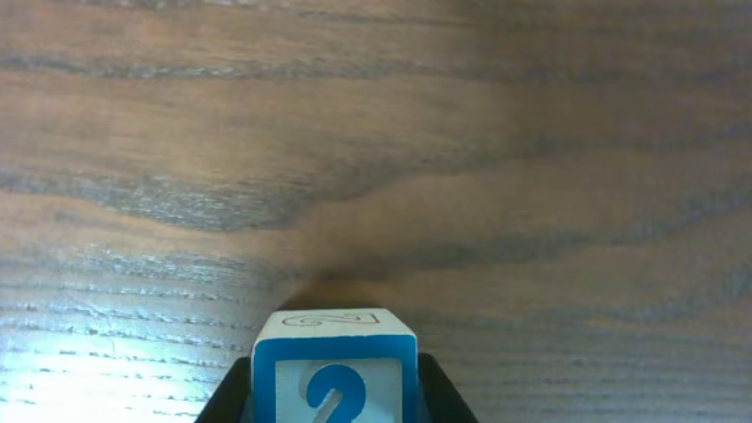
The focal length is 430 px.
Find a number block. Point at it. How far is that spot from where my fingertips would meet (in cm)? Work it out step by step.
Where the fingertips would meet: at (326, 391), depth: about 9.5 cm
Number block: at (335, 378), depth: about 7.6 cm
Ahead = object depth - fingertip depth = 7.6 - 9.5 = -1.9 cm
Right of the fingertips: about 0.2 cm
Down from the fingertips: about -0.9 cm
Total distance = sqrt(ahead^2 + right^2 + down^2) = sqrt((-1.9)^2 + 0.2^2 + (-0.9)^2) = 2.1 cm
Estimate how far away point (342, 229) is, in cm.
10.7
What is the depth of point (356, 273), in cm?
10.7
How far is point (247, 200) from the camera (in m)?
0.105
